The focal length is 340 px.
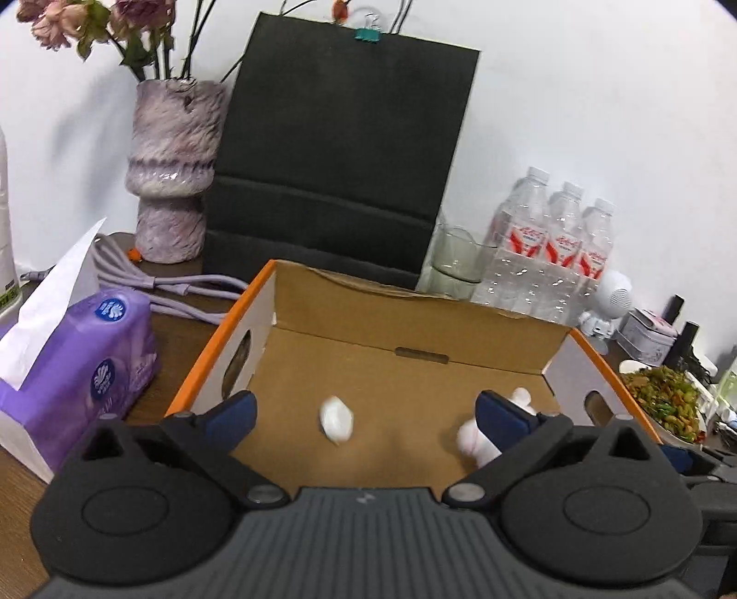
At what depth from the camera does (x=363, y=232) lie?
371 mm

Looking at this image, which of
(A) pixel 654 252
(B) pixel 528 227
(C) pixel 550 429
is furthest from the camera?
(A) pixel 654 252

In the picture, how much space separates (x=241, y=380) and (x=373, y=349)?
0.482ft

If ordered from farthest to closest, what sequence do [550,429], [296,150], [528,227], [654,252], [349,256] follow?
[654,252], [528,227], [349,256], [296,150], [550,429]

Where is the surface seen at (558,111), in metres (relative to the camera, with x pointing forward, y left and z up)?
(0.386, -0.279, 0.288)

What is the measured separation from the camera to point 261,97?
30.4cm

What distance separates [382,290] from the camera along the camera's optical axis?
32.0cm

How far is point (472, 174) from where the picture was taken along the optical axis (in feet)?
1.46

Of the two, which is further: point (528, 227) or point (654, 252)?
point (654, 252)

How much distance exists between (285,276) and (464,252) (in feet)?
0.89

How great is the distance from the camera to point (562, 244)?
16.64 inches

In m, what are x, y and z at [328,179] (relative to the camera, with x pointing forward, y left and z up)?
(0.347, 0.041, 0.138)

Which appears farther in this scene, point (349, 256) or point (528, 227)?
point (528, 227)

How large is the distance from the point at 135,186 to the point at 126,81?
26.0 centimetres

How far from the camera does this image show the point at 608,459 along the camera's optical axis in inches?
2.38

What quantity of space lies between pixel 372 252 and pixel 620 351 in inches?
19.72

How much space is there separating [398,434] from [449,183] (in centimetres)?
35.1

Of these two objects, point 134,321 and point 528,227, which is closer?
point 134,321

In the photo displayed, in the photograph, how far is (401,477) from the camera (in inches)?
8.62

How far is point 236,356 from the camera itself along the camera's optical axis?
222 mm

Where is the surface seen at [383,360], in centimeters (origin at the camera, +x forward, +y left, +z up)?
(33.3, -1.5, -5.0)

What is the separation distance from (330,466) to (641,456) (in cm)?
19.3

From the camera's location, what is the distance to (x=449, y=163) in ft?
1.08
